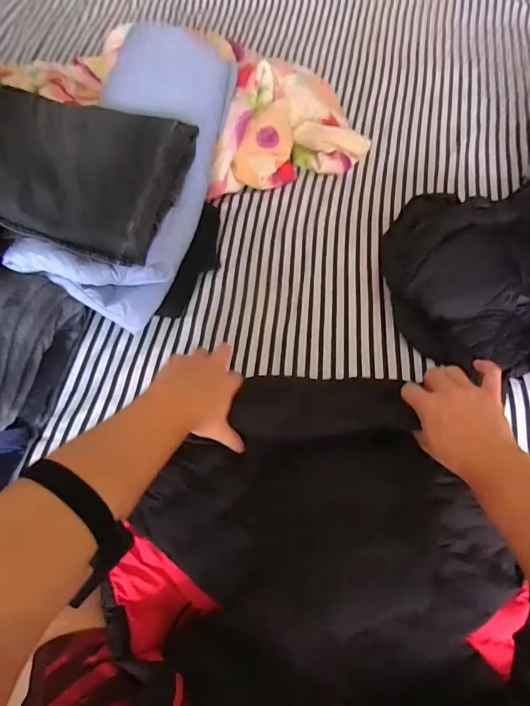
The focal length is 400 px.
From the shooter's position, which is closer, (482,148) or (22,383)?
(22,383)

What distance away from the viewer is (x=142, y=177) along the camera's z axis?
0.590 m

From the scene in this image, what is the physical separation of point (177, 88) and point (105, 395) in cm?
52.2

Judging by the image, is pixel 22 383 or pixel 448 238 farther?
pixel 448 238

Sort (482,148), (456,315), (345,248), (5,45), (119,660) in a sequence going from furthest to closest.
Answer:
(5,45)
(482,148)
(345,248)
(456,315)
(119,660)

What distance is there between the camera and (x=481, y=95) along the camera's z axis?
92.2cm

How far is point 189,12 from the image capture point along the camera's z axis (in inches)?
43.18

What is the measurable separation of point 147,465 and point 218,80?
69.1 cm

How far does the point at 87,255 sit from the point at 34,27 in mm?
918

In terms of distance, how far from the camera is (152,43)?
28.63 inches

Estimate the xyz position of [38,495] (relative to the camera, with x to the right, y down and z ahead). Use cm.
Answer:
(-14.9, 9.4, 25.4)

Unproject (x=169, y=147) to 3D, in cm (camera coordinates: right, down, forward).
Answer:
(-14.4, -30.7, 62.0)

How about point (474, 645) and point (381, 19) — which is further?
point (381, 19)

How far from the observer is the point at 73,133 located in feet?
1.997

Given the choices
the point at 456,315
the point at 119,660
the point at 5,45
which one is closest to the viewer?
the point at 119,660

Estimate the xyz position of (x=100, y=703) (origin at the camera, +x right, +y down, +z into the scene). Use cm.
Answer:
(-16.2, 34.5, 36.8)

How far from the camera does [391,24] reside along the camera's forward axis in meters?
1.087

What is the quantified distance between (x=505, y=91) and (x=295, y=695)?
1.175 metres

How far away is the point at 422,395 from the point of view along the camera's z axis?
1.502 feet

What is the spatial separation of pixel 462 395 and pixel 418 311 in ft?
0.664

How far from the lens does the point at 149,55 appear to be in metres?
0.714

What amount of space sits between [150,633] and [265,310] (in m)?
0.483

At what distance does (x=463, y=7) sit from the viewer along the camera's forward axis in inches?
43.71
